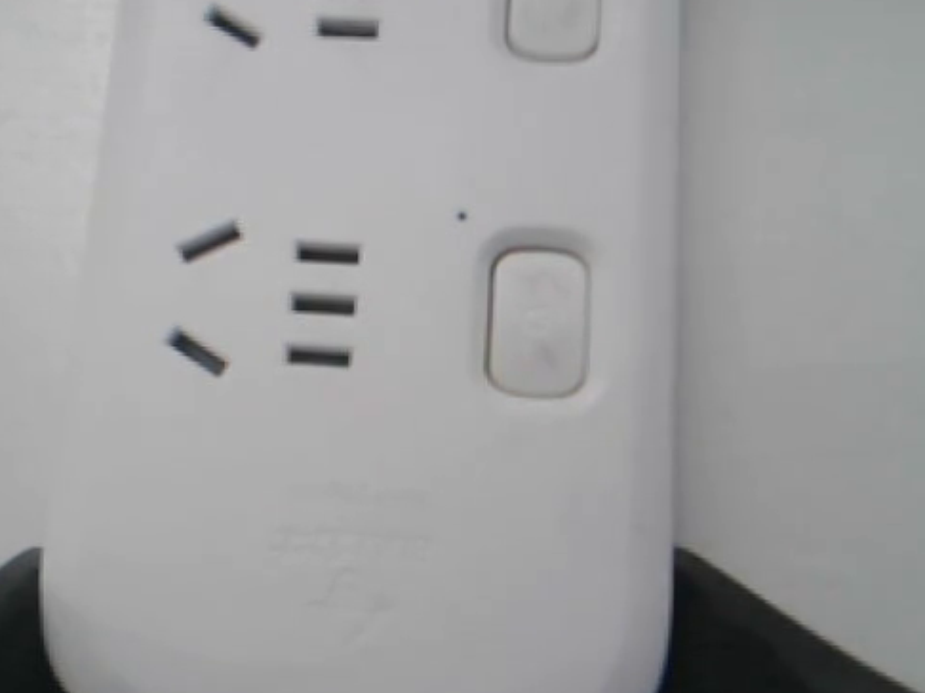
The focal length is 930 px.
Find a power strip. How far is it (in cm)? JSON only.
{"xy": [360, 522], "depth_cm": 10.1}
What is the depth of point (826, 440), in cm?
13.5
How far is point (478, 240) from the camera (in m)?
0.108
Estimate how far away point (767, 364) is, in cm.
13.7
